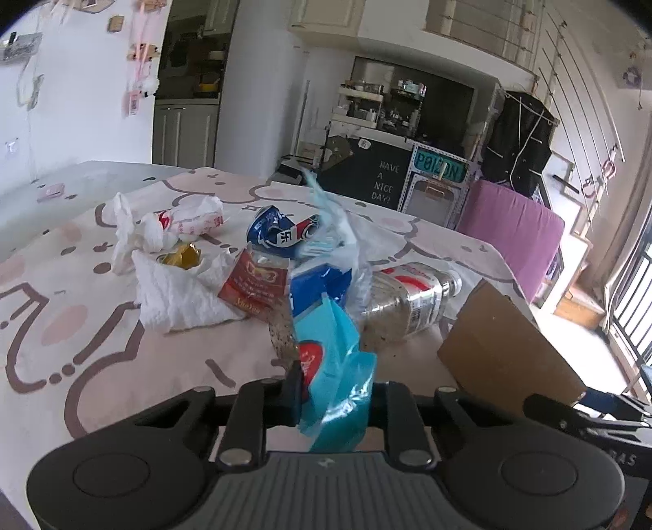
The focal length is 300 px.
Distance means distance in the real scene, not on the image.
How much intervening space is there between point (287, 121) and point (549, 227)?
204.8 cm

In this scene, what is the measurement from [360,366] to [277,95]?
7.355ft

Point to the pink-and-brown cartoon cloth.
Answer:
(61, 326)

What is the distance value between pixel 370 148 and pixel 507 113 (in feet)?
3.20

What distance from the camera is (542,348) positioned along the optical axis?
0.616 ft

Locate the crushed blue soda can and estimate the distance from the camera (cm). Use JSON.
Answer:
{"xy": [281, 237], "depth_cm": 34.9}

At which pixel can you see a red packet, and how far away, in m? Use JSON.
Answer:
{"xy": [257, 285], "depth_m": 0.269}

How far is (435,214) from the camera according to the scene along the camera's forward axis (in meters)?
1.93

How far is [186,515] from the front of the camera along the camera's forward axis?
1.70 inches

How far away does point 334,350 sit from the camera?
0.10 m

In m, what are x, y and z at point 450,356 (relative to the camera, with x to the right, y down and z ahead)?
(0.114, 0.054, 0.261)

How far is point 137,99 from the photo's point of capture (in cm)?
79.4

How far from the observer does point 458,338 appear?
0.25m

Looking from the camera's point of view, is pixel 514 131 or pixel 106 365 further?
pixel 514 131

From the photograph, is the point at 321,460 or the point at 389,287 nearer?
the point at 321,460

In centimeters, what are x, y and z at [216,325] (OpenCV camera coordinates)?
(-9.9, 2.5, 26.2)

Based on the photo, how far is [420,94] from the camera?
1624 mm

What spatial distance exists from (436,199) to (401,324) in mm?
1873

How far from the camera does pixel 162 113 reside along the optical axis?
194.5 cm

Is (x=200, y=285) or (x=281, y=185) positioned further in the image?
(x=281, y=185)
